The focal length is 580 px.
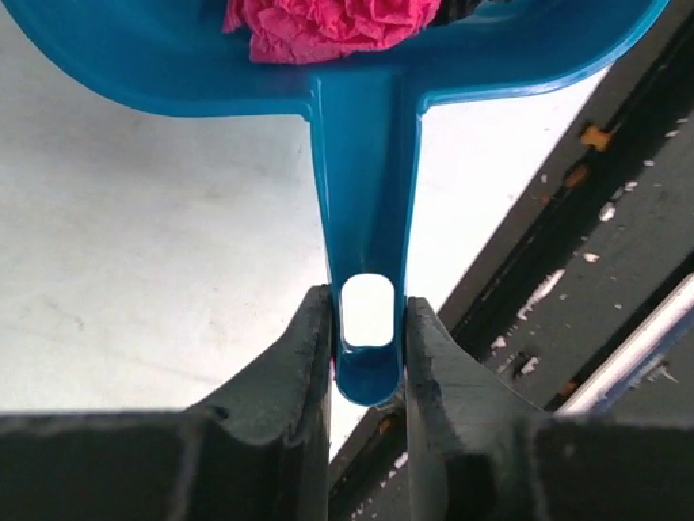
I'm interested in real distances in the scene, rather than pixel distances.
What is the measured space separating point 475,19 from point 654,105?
88 millimetres

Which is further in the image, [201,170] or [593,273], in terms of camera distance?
[593,273]

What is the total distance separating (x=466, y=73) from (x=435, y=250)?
93 millimetres

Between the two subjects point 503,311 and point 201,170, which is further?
point 503,311

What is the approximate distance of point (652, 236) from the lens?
0.190m

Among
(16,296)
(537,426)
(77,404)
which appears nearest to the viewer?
(537,426)

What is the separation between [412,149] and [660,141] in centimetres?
10.5

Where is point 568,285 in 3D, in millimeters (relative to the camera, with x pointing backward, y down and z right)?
(-201, 9, 78)

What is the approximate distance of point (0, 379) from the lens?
0.216 metres

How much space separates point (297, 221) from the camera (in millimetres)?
183

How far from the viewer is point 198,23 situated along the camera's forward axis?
0.113 m

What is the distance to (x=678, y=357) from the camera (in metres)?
0.222

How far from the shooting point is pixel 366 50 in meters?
0.110

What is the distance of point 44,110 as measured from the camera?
158 mm

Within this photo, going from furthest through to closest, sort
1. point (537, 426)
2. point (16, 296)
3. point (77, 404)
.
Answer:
1. point (77, 404)
2. point (16, 296)
3. point (537, 426)

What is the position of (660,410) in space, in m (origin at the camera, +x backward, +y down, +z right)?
(-0.240, 0.063, 0.133)

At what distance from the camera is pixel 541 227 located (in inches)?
7.78

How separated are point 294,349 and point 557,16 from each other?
8.1 centimetres

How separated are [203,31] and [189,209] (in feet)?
0.242

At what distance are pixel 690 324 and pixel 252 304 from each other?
0.161 m

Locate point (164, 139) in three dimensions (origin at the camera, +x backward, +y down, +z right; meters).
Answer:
(-0.165, -0.034, -0.051)

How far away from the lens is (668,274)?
0.201m

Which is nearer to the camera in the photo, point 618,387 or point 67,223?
point 67,223
